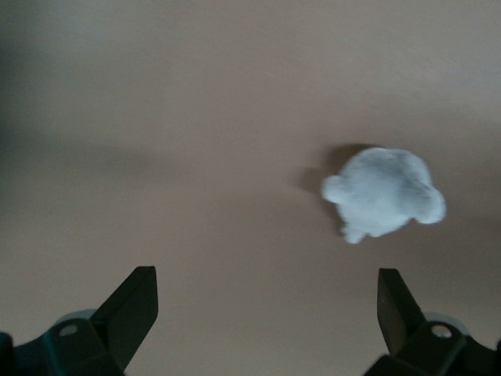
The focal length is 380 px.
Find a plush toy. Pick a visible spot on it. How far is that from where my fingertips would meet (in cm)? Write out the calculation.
Where the fingertips would meet: at (267, 289), depth ≈ 16.4 cm
Plush toy: at (383, 189), depth ≈ 33.6 cm
Ahead = object depth − fingertip depth = 33.6 − 16.4 = 17.2 cm
Right of the fingertips ≈ 9.3 cm
Down from the fingertips ≈ -2.5 cm
Straight-line distance = √(ahead² + right² + down²) = √(17.2² + 9.3² + (-2.5)²) = 19.7 cm
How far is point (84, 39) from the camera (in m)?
0.34
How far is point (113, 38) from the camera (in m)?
0.34
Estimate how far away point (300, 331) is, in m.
0.43
